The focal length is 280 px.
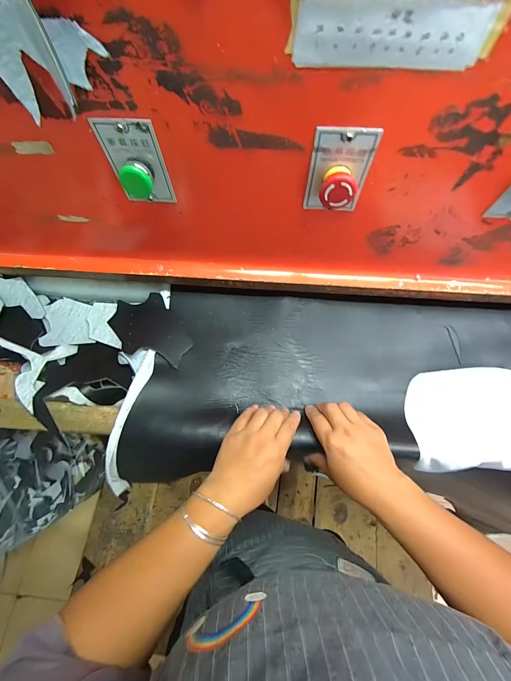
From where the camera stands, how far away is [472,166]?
10.89 inches

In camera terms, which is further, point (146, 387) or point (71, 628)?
point (146, 387)

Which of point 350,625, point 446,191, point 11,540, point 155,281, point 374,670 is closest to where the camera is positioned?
point 374,670

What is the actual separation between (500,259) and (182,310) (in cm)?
49.4

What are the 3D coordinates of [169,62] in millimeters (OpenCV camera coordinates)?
(-67, -218, 217)

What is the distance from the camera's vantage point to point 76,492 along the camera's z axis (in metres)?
1.023

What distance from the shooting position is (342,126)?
25.0 centimetres

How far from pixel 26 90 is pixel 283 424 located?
40.9cm

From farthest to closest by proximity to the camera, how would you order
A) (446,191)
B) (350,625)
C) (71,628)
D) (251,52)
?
1. (446,191)
2. (71,628)
3. (251,52)
4. (350,625)

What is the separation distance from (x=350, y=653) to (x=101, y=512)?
1.278 metres

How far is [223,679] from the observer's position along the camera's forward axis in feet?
0.529

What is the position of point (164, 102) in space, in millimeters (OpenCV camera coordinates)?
(-79, -208, 243)

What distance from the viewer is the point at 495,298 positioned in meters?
0.450

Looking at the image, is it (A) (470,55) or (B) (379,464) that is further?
(B) (379,464)

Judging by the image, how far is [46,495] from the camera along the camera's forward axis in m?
0.899

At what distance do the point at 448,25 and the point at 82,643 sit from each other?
1.765 ft

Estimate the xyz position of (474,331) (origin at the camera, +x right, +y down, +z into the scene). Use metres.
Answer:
(0.372, -0.016, 0.473)

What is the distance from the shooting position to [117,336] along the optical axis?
473mm

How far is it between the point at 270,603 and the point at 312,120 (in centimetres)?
39.6

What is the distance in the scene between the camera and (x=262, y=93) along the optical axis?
23.4 centimetres

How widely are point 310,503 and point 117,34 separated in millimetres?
1351

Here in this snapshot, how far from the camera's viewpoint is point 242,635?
0.184 metres

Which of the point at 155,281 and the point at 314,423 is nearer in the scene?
the point at 314,423
